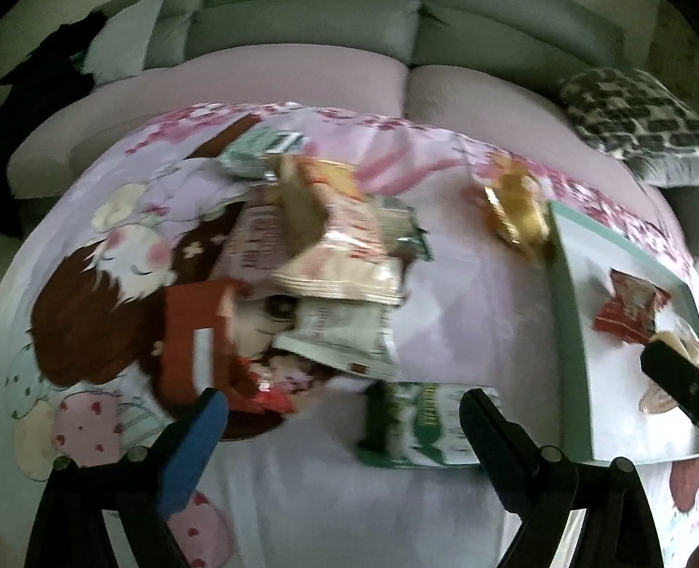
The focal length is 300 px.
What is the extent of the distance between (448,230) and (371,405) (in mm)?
152

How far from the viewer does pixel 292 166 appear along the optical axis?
0.161 m

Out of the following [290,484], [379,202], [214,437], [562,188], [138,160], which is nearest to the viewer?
[214,437]

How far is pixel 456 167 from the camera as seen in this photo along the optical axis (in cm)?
28.3

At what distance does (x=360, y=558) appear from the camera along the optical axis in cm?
10.0

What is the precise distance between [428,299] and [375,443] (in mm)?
100

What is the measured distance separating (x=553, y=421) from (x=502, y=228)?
0.152m

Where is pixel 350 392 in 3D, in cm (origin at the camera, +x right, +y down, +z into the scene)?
(0.1, 5.8, 15.3)

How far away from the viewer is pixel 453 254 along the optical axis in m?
0.214

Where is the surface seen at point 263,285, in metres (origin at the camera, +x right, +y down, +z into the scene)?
(-0.049, 0.001, 0.165)

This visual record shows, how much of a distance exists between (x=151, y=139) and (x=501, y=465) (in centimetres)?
44.5

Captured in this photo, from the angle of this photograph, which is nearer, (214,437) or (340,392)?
(214,437)

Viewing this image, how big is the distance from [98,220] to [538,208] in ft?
1.273

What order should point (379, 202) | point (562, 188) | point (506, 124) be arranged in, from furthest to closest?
point (506, 124) > point (562, 188) > point (379, 202)

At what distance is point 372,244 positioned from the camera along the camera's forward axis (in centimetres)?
15.1

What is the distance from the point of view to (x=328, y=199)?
0.145 meters

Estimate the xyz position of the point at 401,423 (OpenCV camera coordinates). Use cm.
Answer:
(2.4, 6.2, 12.4)

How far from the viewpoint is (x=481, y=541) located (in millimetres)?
104

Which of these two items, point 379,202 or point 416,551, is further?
point 379,202

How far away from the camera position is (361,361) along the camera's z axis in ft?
0.506

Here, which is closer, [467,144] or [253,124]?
[253,124]

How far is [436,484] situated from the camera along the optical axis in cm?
12.5

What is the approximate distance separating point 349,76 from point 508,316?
0.545 metres
